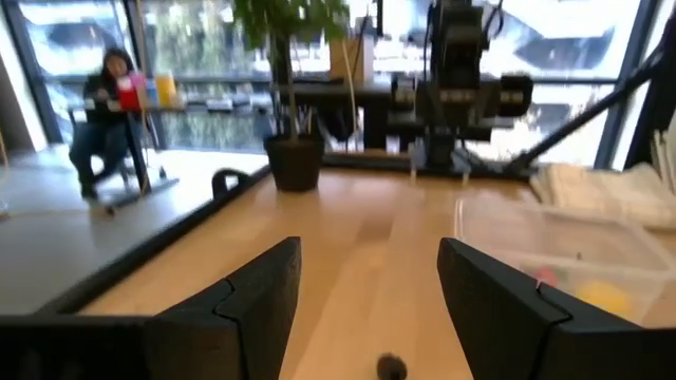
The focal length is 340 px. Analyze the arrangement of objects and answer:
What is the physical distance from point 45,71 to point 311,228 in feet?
13.821

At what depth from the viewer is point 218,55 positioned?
10.056 feet

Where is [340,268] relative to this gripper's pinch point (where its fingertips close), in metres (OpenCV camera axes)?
(-0.011, 0.073, 0.306)

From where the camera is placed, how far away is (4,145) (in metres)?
3.227

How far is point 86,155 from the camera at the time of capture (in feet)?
7.403

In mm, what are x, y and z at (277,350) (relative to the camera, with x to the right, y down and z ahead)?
(-15, 38, 83)

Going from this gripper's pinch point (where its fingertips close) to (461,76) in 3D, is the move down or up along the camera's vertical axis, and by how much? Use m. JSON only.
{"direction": "up", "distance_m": 0.176}

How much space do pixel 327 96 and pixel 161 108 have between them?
133.0 cm

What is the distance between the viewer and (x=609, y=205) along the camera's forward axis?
50.3 centimetres

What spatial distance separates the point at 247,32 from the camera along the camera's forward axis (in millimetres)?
579

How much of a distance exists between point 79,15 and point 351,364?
162.36 inches

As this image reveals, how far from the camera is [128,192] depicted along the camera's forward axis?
2.509 metres

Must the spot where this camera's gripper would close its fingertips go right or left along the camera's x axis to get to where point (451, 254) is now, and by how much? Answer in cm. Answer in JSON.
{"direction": "right", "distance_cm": 2.1}

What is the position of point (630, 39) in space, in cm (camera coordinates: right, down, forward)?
(215.1, -114.3, 251.8)

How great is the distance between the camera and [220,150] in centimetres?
338.9

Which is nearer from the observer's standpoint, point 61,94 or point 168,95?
point 168,95

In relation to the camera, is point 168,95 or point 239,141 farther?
point 239,141

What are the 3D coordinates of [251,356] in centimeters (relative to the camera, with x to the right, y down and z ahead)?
(-1.7, 3.2, 6.6)

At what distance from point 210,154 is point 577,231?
347.3 centimetres

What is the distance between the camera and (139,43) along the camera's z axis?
3.149 metres

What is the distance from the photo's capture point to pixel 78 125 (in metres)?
2.183

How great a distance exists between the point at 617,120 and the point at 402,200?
107.73 inches

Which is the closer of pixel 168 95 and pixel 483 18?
pixel 483 18

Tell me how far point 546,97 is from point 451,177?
8.512 ft

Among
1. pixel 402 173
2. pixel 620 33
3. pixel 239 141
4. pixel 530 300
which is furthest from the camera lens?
pixel 239 141

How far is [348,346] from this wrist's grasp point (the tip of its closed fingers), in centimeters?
22.6

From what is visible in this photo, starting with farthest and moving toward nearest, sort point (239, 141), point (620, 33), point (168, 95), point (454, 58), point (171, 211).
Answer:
point (239, 141) > point (620, 33) > point (171, 211) > point (168, 95) > point (454, 58)
